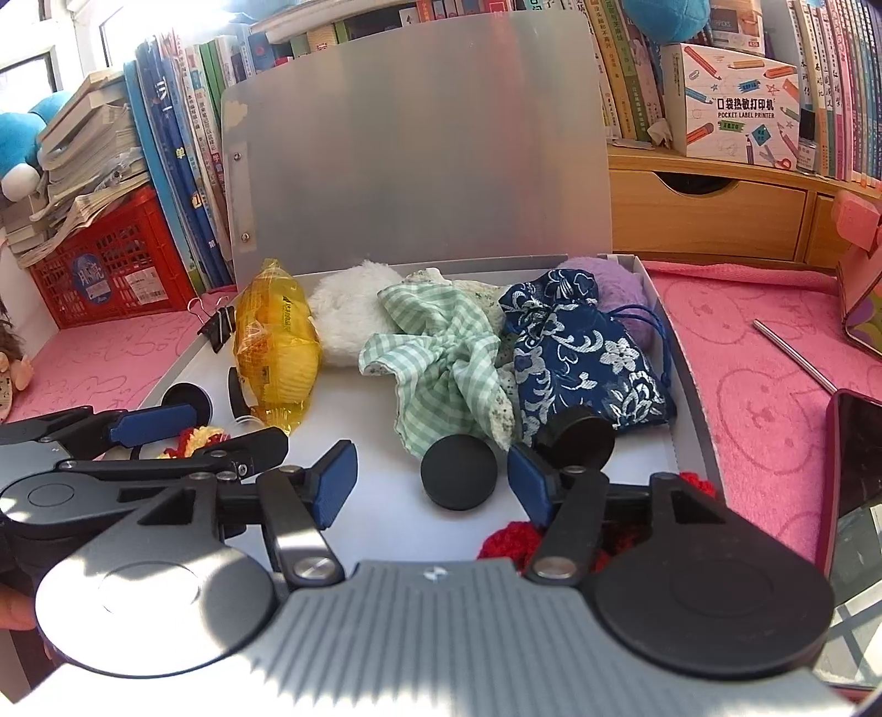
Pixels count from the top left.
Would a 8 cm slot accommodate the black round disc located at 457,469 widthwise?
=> yep
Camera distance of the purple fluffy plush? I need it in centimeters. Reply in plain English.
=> The purple fluffy plush sits about 21.7 cm away.
